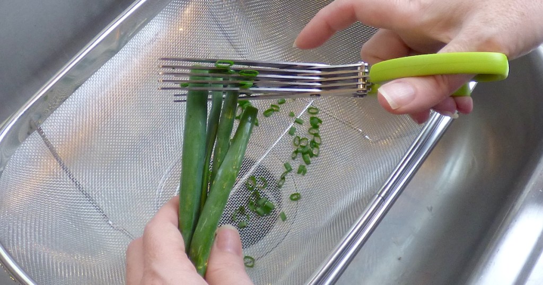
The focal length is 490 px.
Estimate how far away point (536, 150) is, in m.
0.37
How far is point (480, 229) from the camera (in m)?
0.38
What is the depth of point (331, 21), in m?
0.33
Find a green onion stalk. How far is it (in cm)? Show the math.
Position in the image: (192, 157)
Edges: (185, 247), (199, 69)
Size in pixels = √((199 − 185)² + (247 − 69)²) = 179 px
Actual size ≈ 9.8 cm
Distance from the camera = focal length × actual size ÷ size in pixels = 490 × 9.8 ÷ 179 = 26.8 cm
